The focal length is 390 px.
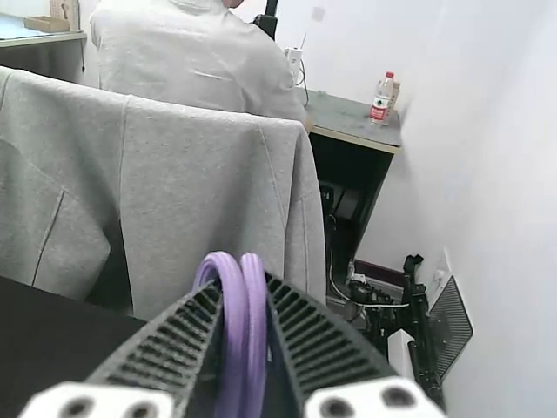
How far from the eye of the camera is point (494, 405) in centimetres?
86.8

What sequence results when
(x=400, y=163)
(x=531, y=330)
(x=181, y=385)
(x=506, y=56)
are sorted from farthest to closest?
(x=400, y=163), (x=506, y=56), (x=531, y=330), (x=181, y=385)

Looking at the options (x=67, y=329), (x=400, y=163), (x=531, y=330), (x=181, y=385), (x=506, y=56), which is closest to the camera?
(x=181, y=385)

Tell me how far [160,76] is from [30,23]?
6.452 ft

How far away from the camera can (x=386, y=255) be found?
70.33 inches

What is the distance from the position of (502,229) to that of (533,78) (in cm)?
42.2

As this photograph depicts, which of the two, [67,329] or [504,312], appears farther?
[504,312]

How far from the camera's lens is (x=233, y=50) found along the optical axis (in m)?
0.726

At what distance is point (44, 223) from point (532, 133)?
1.112 metres

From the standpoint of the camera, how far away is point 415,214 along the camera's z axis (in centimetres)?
168.6

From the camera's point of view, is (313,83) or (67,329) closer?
(67,329)

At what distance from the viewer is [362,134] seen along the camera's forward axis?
1.463 m

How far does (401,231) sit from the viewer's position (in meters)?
1.719

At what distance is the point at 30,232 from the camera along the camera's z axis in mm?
593

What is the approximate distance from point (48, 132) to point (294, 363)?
23.07 inches

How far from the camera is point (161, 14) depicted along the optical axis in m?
0.698

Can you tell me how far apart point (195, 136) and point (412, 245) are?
1349 millimetres

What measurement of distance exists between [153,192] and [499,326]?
2.773 ft

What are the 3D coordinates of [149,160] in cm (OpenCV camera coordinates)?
(-19.9, -7.1, 57.6)

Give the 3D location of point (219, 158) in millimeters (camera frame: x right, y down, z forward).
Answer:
(-101, -79, 602)

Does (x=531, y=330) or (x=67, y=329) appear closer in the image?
(x=67, y=329)

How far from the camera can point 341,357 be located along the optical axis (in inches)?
3.52

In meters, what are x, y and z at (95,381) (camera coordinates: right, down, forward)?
(-0.039, 0.035, 0.080)
